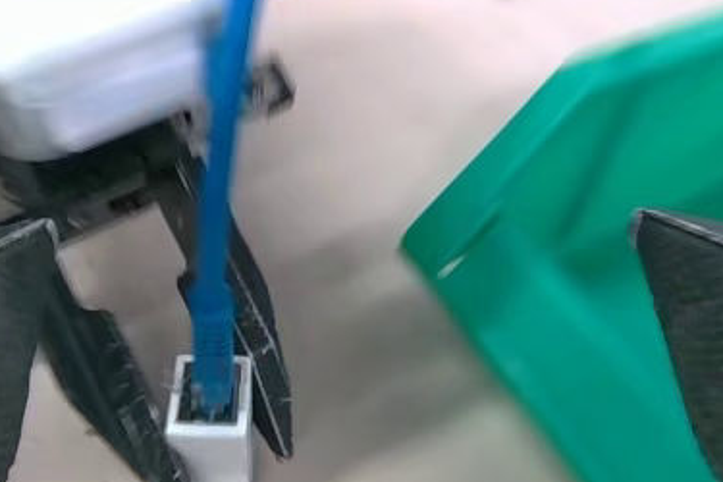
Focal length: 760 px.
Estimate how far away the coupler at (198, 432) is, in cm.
15.2
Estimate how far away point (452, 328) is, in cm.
22.0
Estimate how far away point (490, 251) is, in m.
0.190
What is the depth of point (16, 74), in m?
0.115
